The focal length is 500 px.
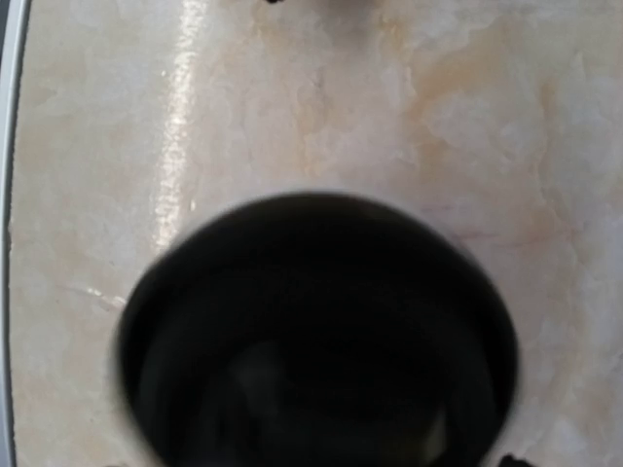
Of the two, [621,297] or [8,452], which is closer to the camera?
[621,297]

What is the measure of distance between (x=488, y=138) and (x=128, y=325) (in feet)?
0.618

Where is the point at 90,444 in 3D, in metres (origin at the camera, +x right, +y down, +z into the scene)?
(-0.118, 0.115, 0.246)

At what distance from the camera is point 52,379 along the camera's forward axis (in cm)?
24.3

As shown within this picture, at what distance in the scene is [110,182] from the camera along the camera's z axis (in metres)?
0.226

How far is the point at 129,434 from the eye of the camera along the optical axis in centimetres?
24.2

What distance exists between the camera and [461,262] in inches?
8.40

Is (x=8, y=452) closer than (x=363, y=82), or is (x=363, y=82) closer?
(x=363, y=82)

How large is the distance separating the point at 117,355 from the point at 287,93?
0.497ft

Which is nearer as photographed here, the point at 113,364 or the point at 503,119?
the point at 503,119

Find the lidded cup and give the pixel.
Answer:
(316, 341)

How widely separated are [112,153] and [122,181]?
0.014 meters

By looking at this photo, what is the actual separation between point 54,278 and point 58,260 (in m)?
0.010

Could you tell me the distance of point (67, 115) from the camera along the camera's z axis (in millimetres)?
224

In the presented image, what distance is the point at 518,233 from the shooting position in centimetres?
21.1

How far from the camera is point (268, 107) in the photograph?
0.705ft

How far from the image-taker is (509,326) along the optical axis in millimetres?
217

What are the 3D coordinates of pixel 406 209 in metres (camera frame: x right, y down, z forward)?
(0.043, -0.011, 0.214)
